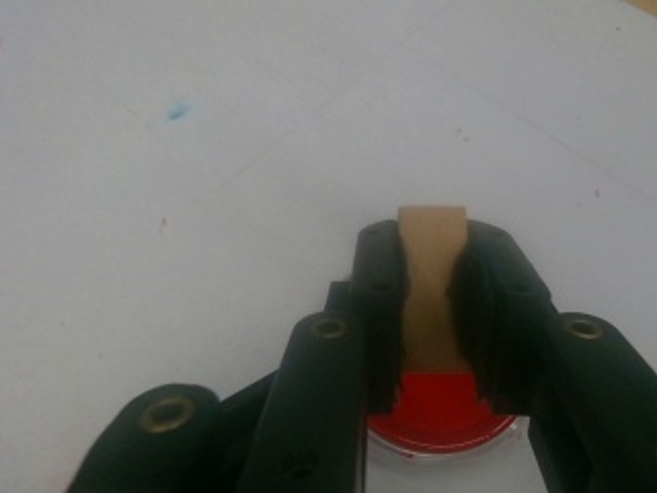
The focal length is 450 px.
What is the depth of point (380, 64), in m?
0.241
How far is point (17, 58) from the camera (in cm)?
21.0
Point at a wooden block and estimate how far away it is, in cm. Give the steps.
Location: (432, 224)
Edges: (433, 208), (433, 370)
Apparent size = 370 - 208 = 162 px
Real size ≈ 3.7 cm
Depth = focal length × real size / apparent size = 450 × 3.7 / 162 = 10.3 cm
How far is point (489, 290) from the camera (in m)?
0.085
